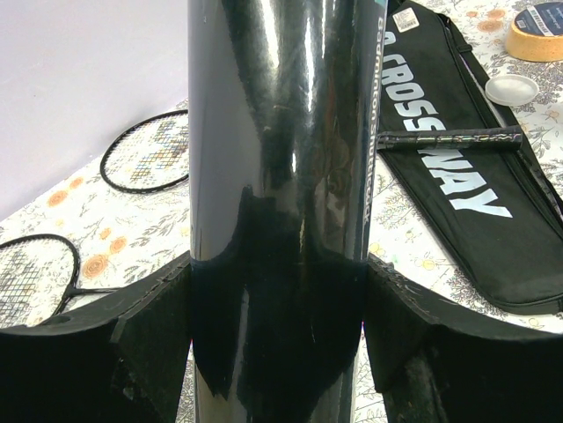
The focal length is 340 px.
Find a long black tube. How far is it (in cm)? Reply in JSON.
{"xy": [284, 70], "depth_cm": 9.0}
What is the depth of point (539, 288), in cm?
30.4
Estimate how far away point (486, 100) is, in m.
0.48
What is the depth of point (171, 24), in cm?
61.9
